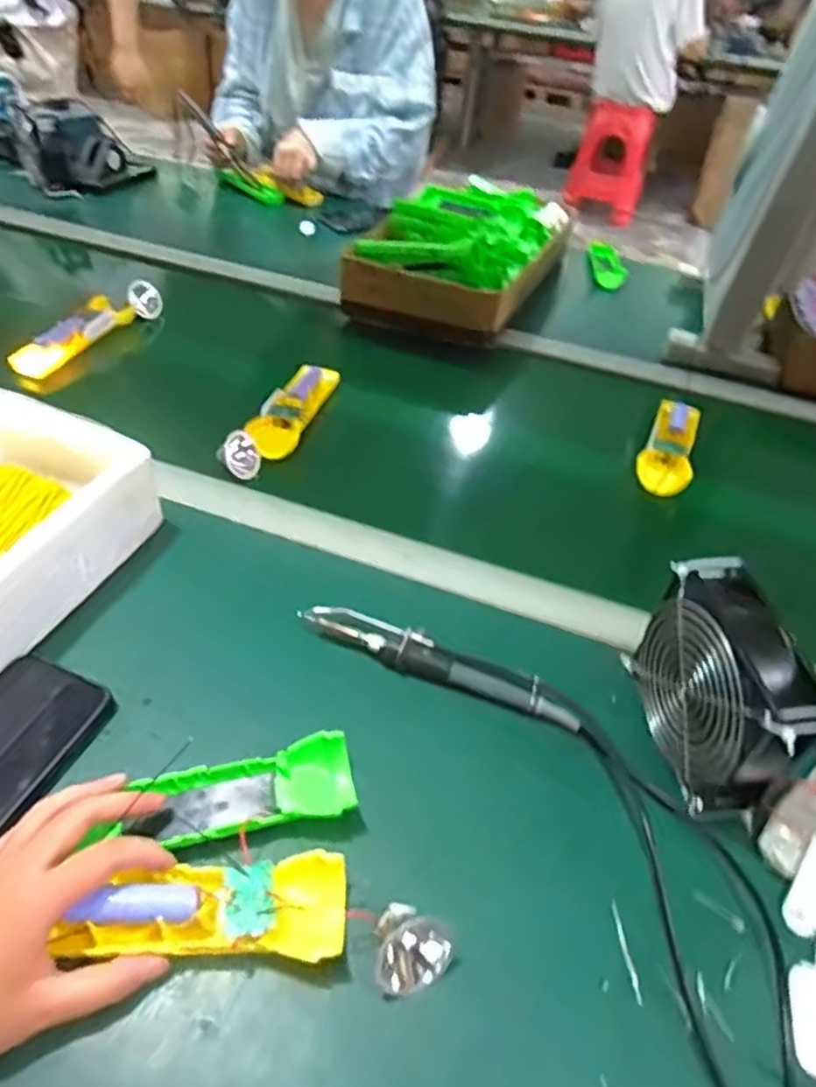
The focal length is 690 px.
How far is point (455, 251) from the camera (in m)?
0.923
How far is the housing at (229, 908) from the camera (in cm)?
36.3
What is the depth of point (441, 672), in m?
0.497
